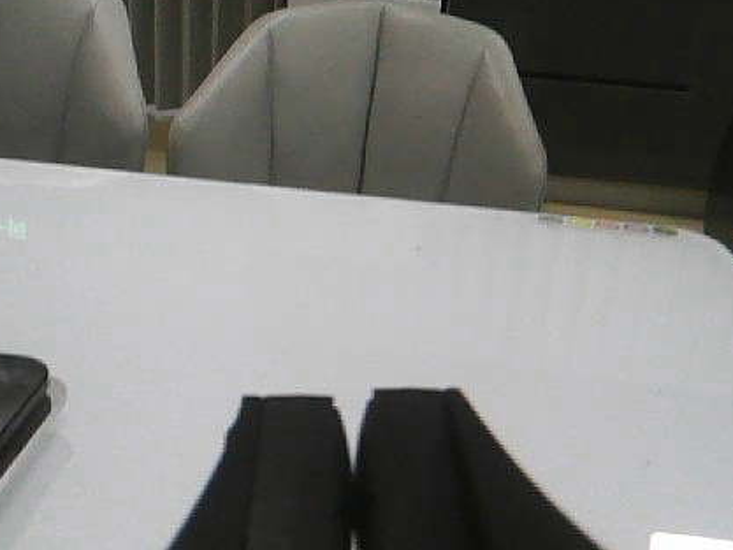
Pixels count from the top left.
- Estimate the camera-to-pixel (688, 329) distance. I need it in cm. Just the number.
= 66.3
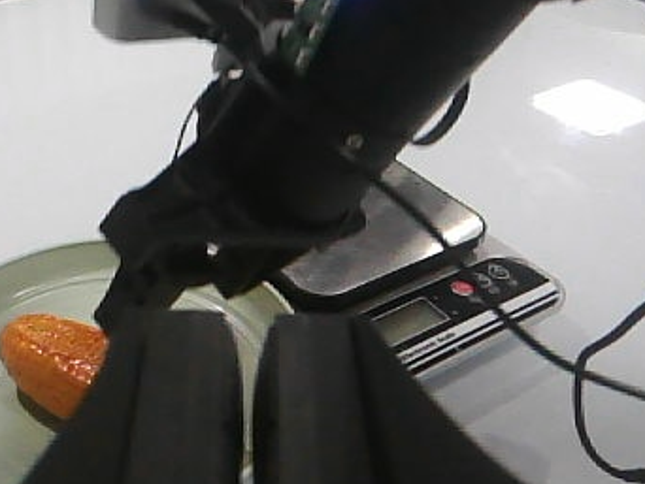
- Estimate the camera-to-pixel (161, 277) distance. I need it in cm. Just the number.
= 35.5
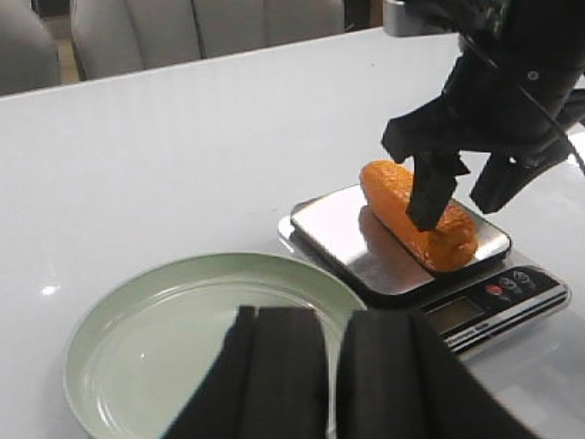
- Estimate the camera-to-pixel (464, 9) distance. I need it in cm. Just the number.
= 40.4
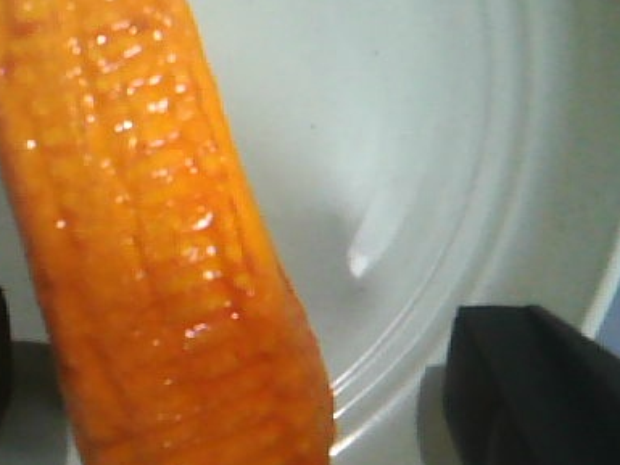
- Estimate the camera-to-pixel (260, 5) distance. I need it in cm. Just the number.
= 15.1
